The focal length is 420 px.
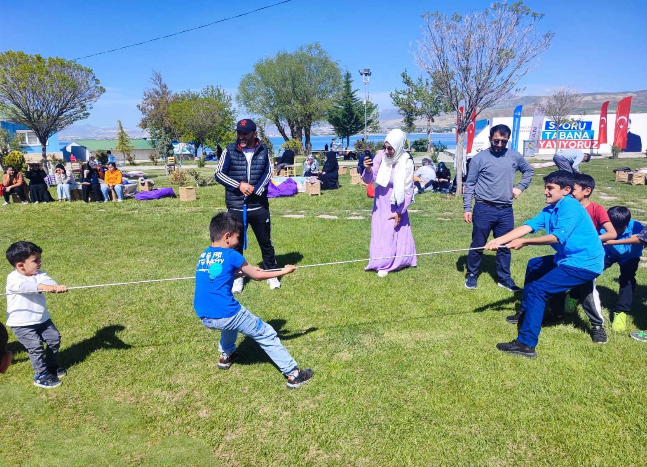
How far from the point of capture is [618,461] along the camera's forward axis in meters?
2.85

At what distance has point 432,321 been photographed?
196 inches

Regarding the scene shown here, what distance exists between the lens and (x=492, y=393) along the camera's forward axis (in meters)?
3.60

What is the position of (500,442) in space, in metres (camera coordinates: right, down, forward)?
(1.28, 1.52, 3.05)

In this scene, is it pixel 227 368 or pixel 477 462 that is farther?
pixel 227 368

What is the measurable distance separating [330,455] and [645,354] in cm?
334

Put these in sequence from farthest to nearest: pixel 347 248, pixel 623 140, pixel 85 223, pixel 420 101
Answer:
pixel 420 101 > pixel 623 140 > pixel 85 223 > pixel 347 248

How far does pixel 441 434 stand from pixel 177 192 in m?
15.1

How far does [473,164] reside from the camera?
238 inches

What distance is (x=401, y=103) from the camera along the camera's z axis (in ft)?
160

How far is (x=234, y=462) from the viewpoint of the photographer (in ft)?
9.73

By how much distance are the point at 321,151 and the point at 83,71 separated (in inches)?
657

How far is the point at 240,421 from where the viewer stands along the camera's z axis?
3.37 m

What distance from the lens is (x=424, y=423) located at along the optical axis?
327 centimetres

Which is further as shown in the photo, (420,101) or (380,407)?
(420,101)

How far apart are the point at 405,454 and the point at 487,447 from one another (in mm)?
598

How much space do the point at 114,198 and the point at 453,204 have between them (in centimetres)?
1151

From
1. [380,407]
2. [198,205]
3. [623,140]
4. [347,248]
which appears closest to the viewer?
[380,407]

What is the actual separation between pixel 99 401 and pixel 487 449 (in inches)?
125

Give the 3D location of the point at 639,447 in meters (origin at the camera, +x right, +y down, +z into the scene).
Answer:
(2.23, 1.51, 2.97)

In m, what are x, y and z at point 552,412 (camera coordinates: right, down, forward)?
(1.82, 1.43, 3.35)

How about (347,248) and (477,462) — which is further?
(347,248)

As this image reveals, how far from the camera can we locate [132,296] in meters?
5.94
